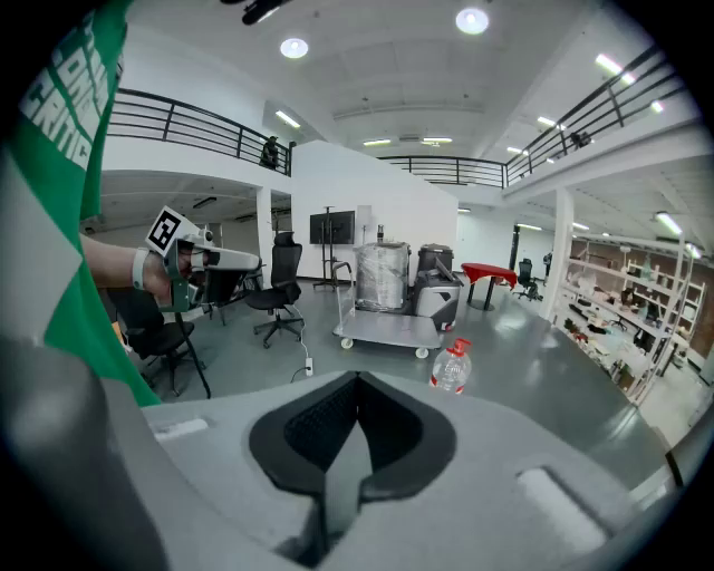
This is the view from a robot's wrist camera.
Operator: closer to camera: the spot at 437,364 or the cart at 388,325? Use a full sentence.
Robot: Of the spot at 437,364 and the cart at 388,325, nearest the camera position is the spot at 437,364.
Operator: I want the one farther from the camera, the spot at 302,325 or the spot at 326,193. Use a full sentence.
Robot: Looking at the spot at 302,325 and the spot at 326,193, the one further back is the spot at 326,193.
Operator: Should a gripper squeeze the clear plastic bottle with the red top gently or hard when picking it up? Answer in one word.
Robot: Gently
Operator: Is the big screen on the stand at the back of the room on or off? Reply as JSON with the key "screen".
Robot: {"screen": "off"}
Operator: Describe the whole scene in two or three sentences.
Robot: This is a large indoor workspace with white walls, a grey floor and railed upper walkways. Office chairs, a platform cart, a table with a red cover and cluttered shelves stand around the room. On the left, someone in green and white clothing holds a gripper device with a black-and-white marker on it.
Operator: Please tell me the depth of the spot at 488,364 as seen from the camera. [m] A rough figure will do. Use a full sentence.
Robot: From the lens, the spot at 488,364 is about 1.4 m away.
